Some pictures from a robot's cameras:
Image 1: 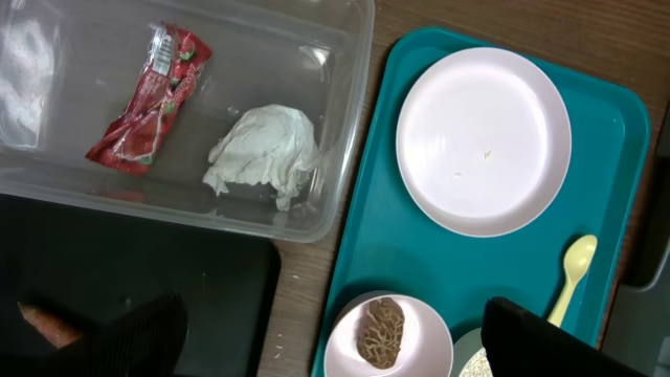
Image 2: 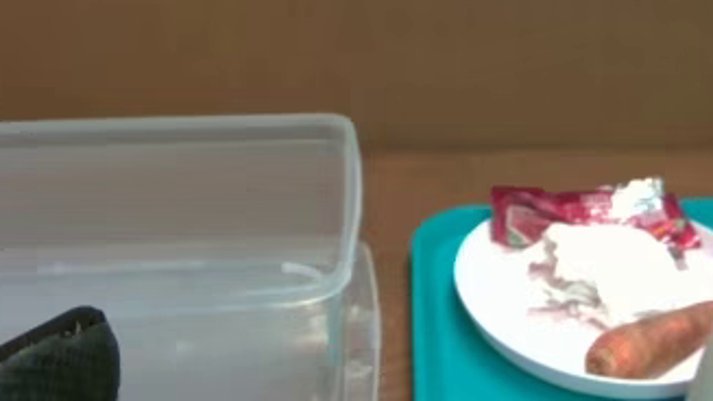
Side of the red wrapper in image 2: right.
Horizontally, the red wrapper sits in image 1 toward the left.
